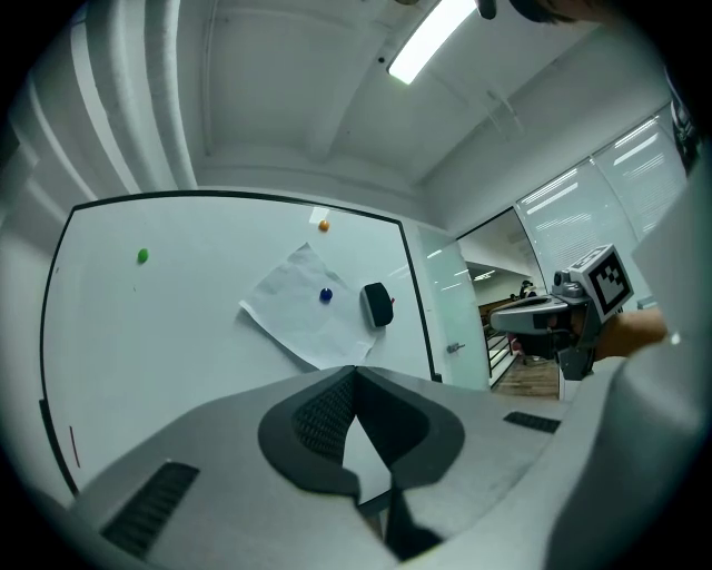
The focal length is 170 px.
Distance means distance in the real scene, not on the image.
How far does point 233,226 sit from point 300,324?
289 mm

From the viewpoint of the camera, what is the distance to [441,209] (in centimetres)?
231.2

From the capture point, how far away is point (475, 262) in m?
2.354

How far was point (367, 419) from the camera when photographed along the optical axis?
3.45 inches

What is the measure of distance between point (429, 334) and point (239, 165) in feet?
8.172

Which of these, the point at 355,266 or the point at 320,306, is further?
the point at 355,266

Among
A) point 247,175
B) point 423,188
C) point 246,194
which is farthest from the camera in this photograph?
point 423,188

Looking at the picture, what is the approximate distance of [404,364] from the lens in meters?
0.454

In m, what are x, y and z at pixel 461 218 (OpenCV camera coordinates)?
(1.474, -0.944, 2.058)

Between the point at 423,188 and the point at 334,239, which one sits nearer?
the point at 334,239

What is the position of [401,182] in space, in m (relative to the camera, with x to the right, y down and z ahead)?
(0.677, -1.585, 2.285)

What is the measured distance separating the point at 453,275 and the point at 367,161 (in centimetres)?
191.9

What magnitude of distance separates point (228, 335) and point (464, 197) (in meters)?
2.770

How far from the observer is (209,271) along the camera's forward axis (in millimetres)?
293

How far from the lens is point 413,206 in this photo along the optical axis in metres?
2.263

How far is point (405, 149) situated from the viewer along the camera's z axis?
183.6cm

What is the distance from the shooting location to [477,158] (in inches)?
64.50
